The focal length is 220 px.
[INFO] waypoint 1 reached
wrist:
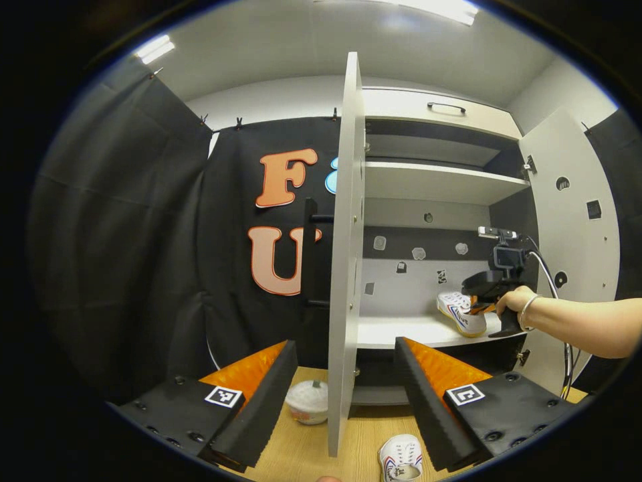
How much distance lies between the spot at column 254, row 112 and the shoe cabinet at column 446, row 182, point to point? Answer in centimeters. 134.3cm.
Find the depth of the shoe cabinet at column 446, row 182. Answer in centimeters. 52.4cm.
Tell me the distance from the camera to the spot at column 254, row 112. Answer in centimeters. 118.7cm.
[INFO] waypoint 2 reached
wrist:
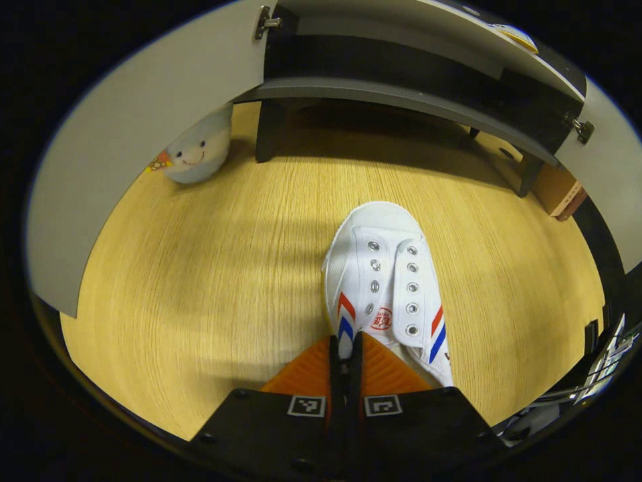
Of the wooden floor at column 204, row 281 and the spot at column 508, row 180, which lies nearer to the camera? The wooden floor at column 204, row 281.
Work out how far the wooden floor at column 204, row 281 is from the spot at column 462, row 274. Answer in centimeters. 27.1cm.
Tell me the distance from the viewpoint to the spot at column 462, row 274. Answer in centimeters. 19.6cm.
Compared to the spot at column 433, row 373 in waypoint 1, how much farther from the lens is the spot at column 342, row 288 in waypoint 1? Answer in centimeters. 10.1cm.
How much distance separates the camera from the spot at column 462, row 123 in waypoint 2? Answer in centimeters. 19.6cm.
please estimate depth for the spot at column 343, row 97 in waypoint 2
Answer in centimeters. 19.3cm.
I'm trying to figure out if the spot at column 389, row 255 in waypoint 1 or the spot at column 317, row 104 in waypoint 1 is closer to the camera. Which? The spot at column 389, row 255 in waypoint 1.
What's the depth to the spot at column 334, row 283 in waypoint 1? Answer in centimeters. 18.7cm.
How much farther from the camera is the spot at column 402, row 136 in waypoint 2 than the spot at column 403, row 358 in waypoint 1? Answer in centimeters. 24.9cm.
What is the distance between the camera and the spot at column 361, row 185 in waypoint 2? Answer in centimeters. 26.7cm.
